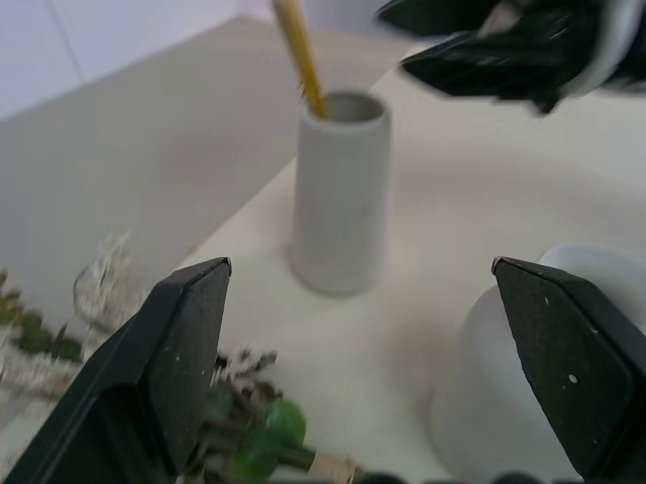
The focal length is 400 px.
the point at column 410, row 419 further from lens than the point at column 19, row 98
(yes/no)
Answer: no
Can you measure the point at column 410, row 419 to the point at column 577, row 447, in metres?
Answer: roughly 0.190 meters
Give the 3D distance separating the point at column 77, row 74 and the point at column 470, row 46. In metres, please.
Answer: That's roughly 0.653 meters.
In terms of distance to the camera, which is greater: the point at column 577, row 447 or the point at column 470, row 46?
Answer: The point at column 470, row 46, by depth.
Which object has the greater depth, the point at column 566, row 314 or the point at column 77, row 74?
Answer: That would be the point at column 77, row 74.
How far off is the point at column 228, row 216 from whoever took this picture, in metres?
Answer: About 0.391 meters from the camera.
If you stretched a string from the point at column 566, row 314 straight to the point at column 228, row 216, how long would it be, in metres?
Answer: Estimated: 0.349 meters.
